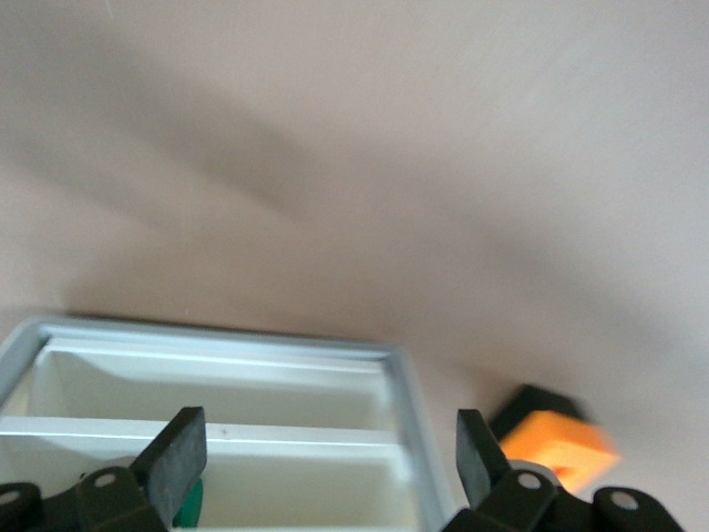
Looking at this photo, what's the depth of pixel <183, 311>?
33.3 cm.

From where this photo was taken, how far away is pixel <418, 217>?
30.6 cm.

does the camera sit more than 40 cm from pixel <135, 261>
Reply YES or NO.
NO.

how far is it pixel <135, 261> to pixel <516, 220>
27.7 cm.

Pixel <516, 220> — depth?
31.5 cm.

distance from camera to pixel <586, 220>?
32.0 cm.

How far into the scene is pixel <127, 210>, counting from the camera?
28.2 cm.

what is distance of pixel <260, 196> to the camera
28.6 cm.

